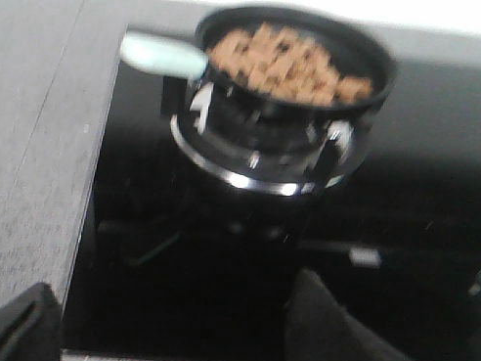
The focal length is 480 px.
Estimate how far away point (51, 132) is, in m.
0.42
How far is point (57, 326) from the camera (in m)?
0.11
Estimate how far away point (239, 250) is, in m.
0.35
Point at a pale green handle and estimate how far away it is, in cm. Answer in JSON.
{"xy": [153, 54], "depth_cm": 29.5}
